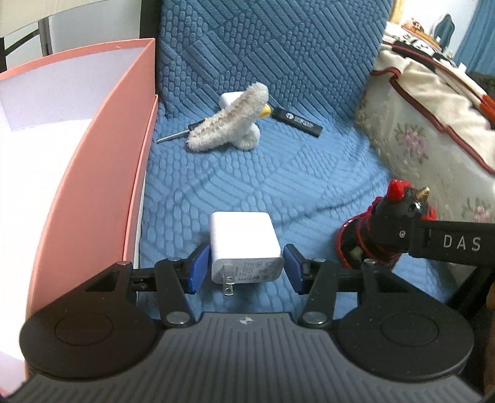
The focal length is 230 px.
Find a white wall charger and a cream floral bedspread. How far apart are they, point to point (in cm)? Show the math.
White wall charger: at (244, 245), depth ≈ 14.5 cm
Cream floral bedspread: at (417, 136), depth ≈ 27.6 cm
Offset across the image ≈ 28.5 cm
Depth offset = 27.6 - 14.5 = 13.1 cm
Total distance = √(offset across the image² + depth offset²) = √(28.5² + 13.1²) = 31.4 cm
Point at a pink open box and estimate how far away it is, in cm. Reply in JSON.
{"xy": [102, 173], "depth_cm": 11.4}
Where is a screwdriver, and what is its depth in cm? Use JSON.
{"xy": [173, 136], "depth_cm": 27.9}
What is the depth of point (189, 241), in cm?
19.7
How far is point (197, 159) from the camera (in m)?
0.265
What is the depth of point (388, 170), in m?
0.331
